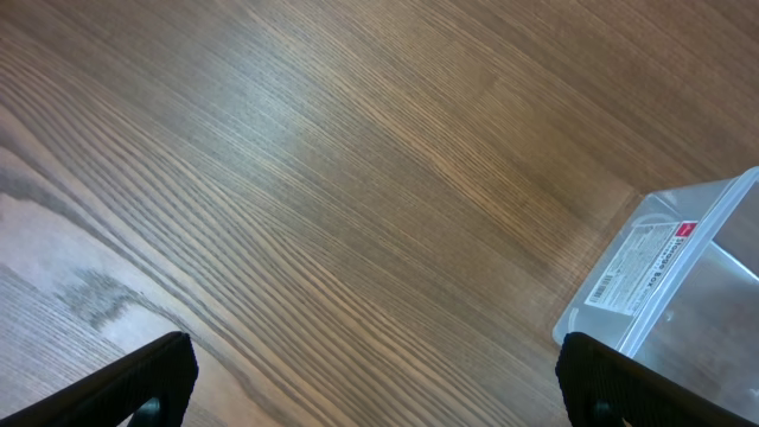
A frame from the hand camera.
the label seen at [649, 250] lateral side: right
gripper advance to level with the container seen at [642, 304] (centimetres): 12.3
required lateral move for the container seen at [642, 304]: right
fingertip plane to the label seen at [649, 250] (centimetres): 16.7
